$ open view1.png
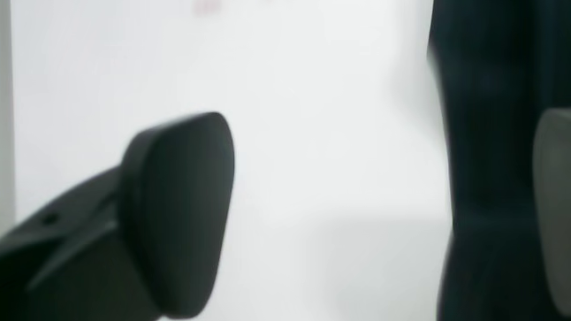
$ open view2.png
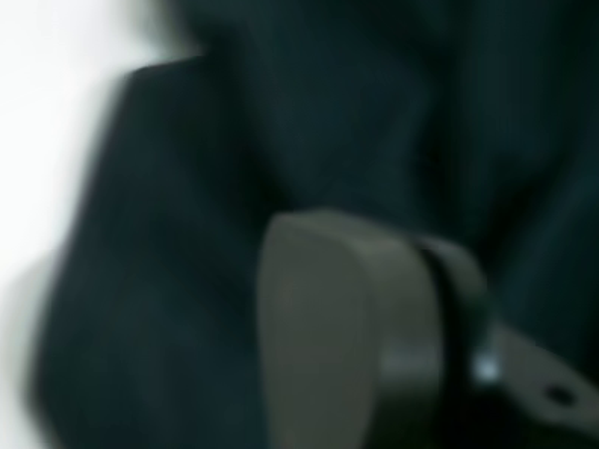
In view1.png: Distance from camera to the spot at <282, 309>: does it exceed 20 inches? no
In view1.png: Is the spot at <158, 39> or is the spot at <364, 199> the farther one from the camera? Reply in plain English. My answer is the spot at <158, 39>.
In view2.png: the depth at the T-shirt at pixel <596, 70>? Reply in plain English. Depth: 12.1 inches.
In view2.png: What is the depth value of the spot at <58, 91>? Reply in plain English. Approximately 11.1 inches.
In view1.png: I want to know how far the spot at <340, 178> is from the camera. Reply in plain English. Around 10.6 inches.
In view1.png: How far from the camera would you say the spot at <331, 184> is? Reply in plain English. Its depth is about 10.7 inches.
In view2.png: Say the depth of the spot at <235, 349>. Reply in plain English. The depth is 10.3 inches.
